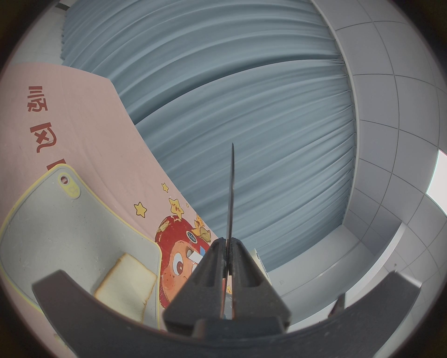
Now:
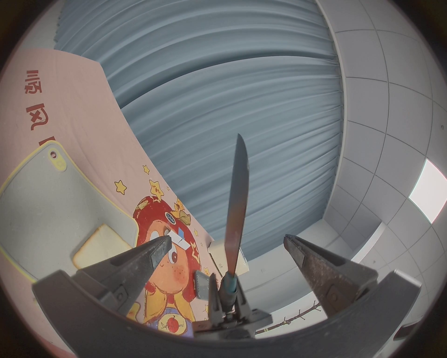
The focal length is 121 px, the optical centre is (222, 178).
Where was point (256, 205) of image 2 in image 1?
[275, 216]
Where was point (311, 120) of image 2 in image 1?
[325, 124]
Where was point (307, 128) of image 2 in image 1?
[322, 132]
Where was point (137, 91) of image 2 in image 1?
[149, 107]
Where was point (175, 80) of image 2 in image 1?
[187, 95]
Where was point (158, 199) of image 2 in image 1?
[179, 218]
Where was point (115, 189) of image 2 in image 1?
[135, 212]
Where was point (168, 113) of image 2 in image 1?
[182, 128]
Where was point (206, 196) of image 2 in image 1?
[223, 209]
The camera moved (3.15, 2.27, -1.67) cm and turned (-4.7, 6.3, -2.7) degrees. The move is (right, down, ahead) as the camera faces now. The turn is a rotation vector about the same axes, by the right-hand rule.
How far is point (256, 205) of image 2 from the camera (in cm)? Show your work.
Same point in image 1: (275, 216)
Lens distortion: small
With the camera's turn undone = (275, 216) rotated by (4.7, -6.3, 2.7) degrees = (257, 206)
Shift in x = 257 - 256 = 1 px, too small to triangulate
Estimated depth: about 143.3 cm
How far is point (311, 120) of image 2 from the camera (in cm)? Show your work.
Same point in image 1: (325, 124)
Lens distortion: too large to triangulate
Estimated depth: about 102.6 cm
